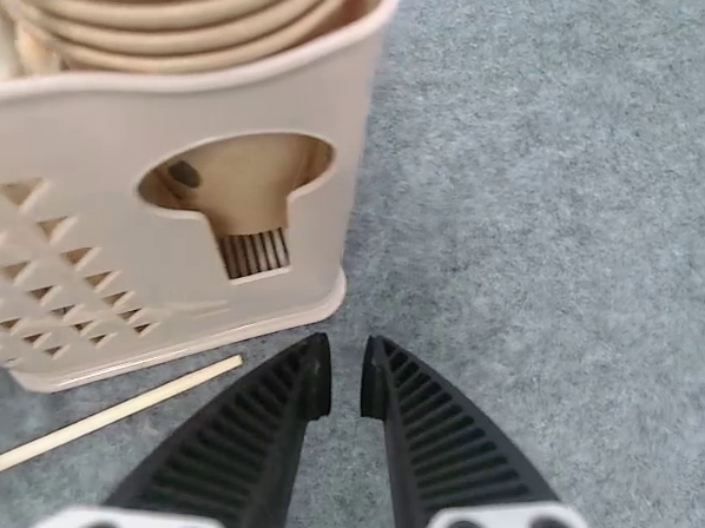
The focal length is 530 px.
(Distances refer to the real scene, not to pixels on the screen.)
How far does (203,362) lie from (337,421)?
6.4 cm

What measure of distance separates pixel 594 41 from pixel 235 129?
12.10 inches

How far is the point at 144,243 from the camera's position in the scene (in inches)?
5.92

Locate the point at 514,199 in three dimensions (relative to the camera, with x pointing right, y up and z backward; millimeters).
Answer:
(87, 34, -282)

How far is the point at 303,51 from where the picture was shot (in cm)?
10.6

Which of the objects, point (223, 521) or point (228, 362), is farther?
point (228, 362)

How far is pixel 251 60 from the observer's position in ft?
0.364

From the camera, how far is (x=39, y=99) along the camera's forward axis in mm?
98

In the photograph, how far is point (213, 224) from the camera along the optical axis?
17.0cm

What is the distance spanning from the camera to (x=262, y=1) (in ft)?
0.341

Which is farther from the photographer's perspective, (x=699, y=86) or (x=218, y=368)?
(x=699, y=86)

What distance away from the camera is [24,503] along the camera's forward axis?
0.206m

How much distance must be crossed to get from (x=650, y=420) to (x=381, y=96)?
0.713 ft

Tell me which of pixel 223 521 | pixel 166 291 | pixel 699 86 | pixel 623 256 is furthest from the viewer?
pixel 699 86

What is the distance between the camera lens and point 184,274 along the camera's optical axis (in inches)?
6.84

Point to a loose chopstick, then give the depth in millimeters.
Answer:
(113, 414), 222 millimeters

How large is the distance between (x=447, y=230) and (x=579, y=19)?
192 millimetres

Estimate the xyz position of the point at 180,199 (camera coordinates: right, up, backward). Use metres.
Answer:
(-0.049, 0.018, -0.155)
